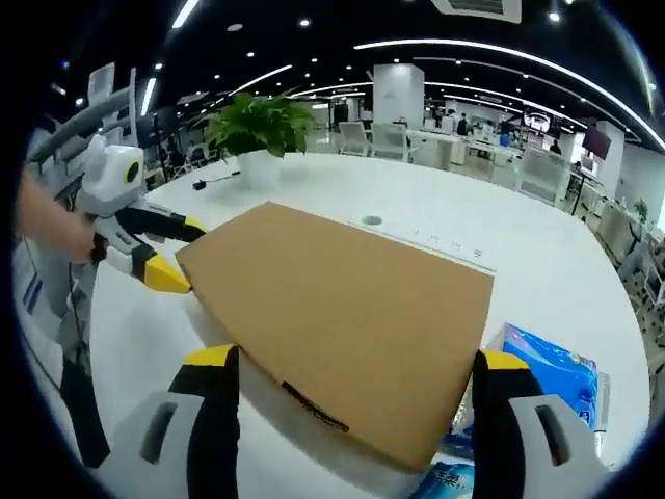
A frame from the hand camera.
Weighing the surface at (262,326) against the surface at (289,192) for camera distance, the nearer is the surface at (262,326).
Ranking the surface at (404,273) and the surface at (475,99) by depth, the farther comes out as the surface at (475,99).
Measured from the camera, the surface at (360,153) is 290 cm away.
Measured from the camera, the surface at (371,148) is 274 cm away.
